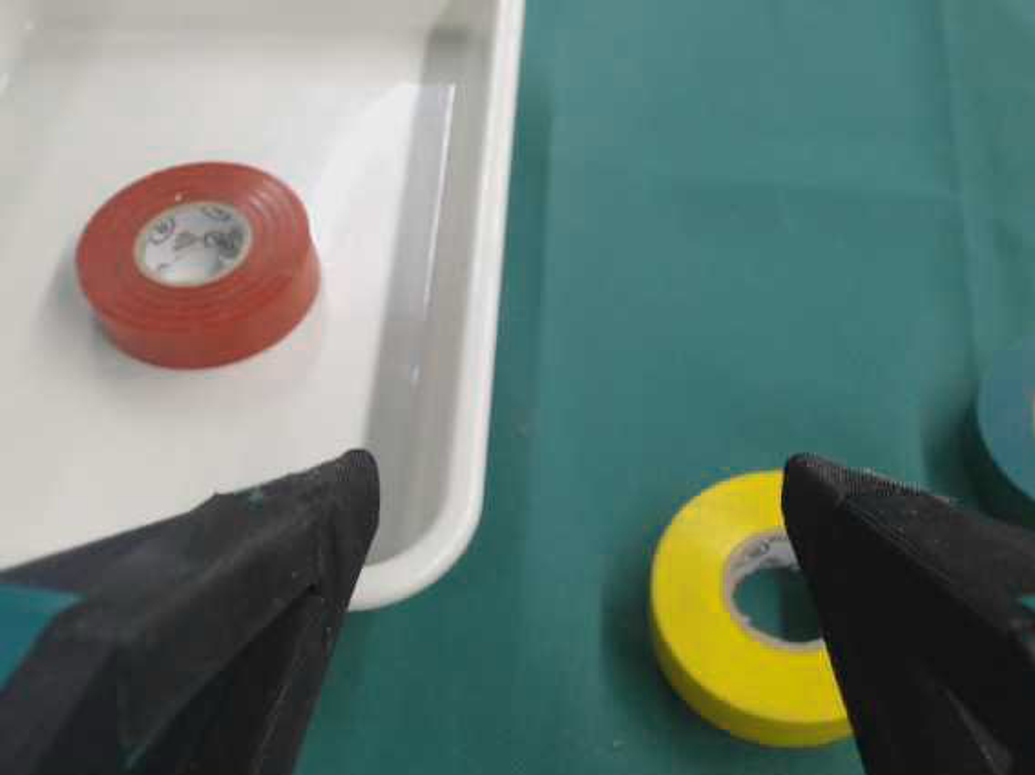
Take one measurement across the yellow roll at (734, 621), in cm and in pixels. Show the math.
Real size ≈ 6.9 cm
Endpoints: (700, 495), (768, 745)
Apparent size = sqrt((768 - 700)^2 + (745 - 495)^2) = 259 px
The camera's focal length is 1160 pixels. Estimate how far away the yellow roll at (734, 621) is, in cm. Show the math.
Distance from the camera = focal length * real size / apparent size = 1160 * 6.9 / 259 = 30.9 cm
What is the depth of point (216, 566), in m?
0.110
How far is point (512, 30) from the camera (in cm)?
40.5
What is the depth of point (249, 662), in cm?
13.5
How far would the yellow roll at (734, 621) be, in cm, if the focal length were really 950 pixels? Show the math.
Distance from the camera = focal length * real size / apparent size = 950 * 6.9 / 259 = 25.3 cm
